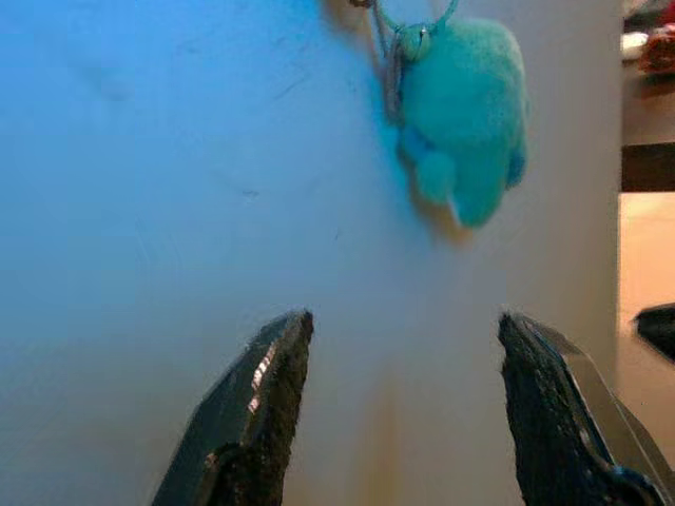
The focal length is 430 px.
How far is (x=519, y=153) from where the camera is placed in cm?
19.7

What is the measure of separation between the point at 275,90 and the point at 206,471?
11.4 centimetres

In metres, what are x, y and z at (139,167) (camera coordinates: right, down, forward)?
(-0.052, -0.022, 0.111)

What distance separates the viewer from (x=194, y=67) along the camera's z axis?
0.119m

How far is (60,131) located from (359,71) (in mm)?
106

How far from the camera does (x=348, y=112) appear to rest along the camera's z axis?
16.4 centimetres

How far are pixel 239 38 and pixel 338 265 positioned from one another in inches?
3.32

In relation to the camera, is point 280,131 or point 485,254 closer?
point 280,131

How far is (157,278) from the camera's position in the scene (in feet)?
0.380

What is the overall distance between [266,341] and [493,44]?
15.0 centimetres

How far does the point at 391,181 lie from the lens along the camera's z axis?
0.186 meters

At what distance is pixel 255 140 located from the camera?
136 millimetres

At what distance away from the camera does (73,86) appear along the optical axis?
3.92 inches

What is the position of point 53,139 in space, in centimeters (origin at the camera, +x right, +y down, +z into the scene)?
(-6.6, -2.6, 9.8)

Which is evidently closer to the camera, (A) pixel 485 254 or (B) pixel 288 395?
(B) pixel 288 395

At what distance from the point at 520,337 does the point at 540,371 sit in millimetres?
14

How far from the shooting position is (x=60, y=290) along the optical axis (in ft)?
0.330

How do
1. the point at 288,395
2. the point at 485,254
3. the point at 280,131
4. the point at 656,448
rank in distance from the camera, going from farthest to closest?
the point at 485,254
the point at 280,131
the point at 288,395
the point at 656,448

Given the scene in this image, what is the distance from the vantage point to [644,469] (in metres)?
0.064

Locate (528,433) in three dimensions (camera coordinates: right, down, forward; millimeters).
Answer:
(39, 37, 88)

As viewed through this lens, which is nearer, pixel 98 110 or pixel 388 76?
pixel 98 110

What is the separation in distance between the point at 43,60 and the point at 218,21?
0.158ft

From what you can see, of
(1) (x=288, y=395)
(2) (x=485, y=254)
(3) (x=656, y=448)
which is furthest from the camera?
(2) (x=485, y=254)
